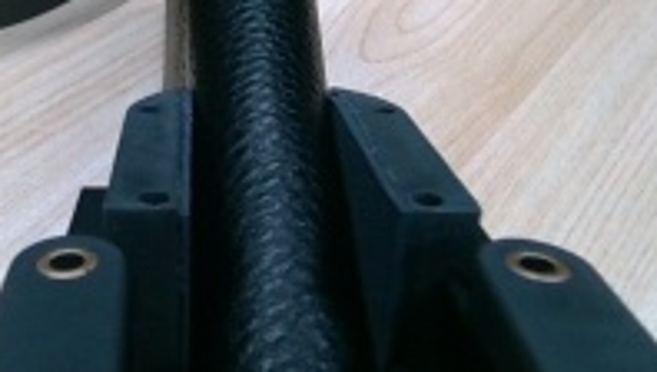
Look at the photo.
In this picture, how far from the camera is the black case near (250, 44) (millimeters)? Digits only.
112
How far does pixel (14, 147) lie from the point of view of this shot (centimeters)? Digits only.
20
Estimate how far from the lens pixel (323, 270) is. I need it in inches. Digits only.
3
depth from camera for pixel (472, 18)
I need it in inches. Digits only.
10
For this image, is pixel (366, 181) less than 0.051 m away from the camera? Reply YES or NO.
NO
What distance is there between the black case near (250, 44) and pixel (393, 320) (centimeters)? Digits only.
5
